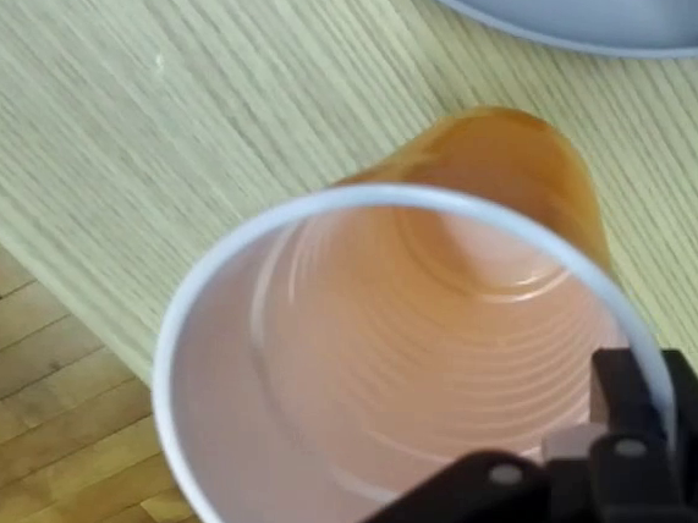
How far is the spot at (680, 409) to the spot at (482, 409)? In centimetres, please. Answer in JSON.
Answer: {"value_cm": 8}
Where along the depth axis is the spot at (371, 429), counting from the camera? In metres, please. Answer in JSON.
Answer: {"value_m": 0.20}
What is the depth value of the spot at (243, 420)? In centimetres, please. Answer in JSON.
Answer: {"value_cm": 17}
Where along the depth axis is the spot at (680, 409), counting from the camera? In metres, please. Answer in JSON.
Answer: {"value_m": 0.14}
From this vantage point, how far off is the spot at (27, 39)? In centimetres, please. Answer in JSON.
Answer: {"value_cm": 30}
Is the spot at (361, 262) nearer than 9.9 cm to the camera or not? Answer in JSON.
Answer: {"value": false}
